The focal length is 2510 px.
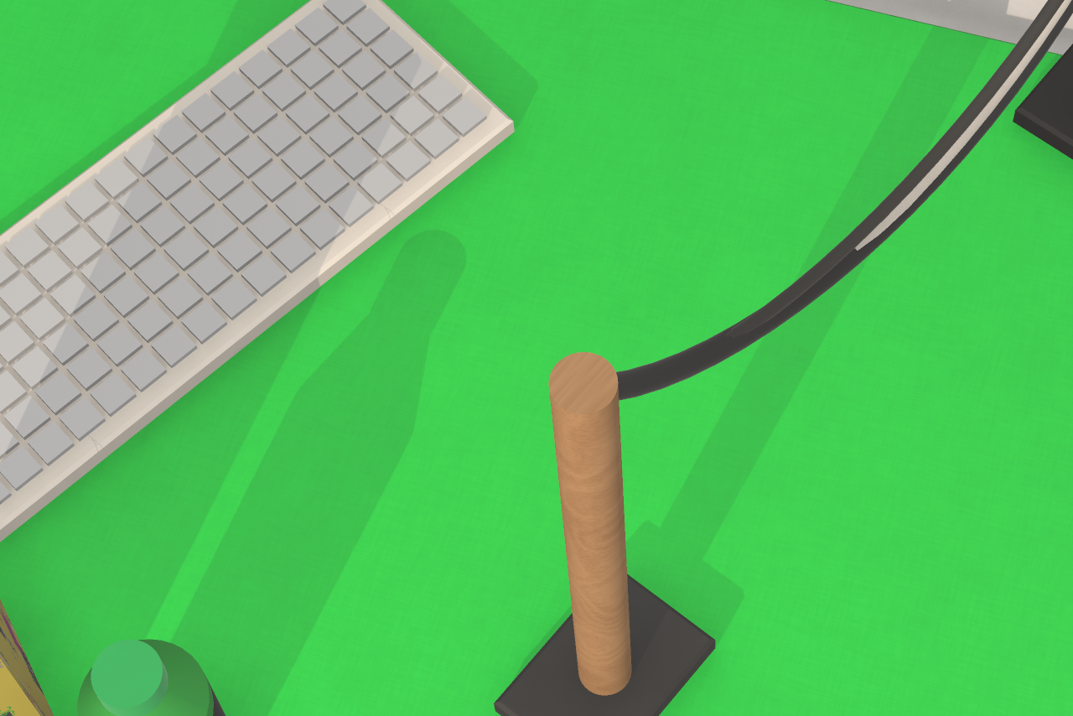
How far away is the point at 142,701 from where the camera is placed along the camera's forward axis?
103.5 cm

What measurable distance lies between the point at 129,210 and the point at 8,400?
11.6 centimetres

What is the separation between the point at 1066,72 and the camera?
127.1 centimetres

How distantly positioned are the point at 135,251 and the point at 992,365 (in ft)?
1.399

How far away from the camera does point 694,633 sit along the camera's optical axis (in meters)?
1.146

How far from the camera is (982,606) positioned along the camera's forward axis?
1.160 metres

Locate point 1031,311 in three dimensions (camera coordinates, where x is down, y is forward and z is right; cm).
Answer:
(-2.3, 122.8, 24.3)

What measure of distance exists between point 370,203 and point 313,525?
16.9 centimetres

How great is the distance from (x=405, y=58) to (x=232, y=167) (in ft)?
0.351

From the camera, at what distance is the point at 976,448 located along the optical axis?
1.196 metres

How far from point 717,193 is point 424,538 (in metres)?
0.235

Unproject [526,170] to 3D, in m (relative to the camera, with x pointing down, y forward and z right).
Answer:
(-0.096, 1.278, -0.005)

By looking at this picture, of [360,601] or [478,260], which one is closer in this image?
[360,601]

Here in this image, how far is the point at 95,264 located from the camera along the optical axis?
1246mm

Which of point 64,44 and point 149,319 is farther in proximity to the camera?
point 64,44

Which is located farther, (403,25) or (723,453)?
(403,25)

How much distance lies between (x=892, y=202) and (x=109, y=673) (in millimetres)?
384

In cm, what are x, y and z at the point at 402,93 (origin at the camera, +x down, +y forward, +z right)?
(-13.5, 128.3, -6.8)

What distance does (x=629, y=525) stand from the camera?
3.896 feet

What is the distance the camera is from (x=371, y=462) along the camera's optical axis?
120.9cm

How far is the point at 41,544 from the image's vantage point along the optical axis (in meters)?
1.198
